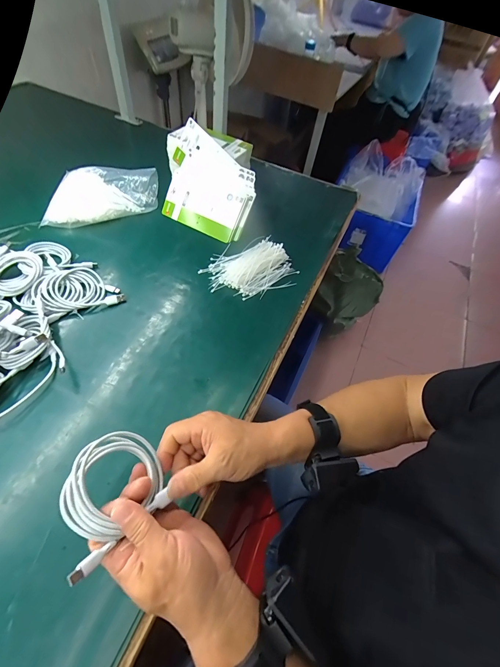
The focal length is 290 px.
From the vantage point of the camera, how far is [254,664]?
231mm

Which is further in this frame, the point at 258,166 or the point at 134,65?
the point at 134,65

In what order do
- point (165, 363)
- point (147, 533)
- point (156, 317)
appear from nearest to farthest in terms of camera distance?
point (147, 533)
point (165, 363)
point (156, 317)

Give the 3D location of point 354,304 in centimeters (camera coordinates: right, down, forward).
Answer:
(40.8, -11.5, 114.8)

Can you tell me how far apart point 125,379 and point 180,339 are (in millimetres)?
105

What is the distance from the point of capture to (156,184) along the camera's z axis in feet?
2.213

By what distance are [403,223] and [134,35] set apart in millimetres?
1565

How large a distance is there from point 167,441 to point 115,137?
104.1 centimetres

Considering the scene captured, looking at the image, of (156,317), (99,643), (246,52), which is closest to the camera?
(99,643)

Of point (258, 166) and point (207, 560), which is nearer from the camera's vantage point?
point (207, 560)

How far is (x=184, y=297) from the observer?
539 mm

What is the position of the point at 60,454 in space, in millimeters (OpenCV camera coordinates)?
(-242, 155, 375)

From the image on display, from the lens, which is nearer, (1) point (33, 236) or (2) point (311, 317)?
(1) point (33, 236)

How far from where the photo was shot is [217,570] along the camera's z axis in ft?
0.854

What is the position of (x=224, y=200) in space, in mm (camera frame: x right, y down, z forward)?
(-56, -287, 634)

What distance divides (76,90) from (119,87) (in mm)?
508

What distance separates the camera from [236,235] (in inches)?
25.32

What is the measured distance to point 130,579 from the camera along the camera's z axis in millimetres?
241

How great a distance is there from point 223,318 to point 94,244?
32.3cm

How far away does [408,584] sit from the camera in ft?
0.734

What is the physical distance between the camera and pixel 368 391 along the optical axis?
392mm

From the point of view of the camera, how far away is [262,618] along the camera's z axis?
0.261 metres

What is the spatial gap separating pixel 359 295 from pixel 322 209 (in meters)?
0.384
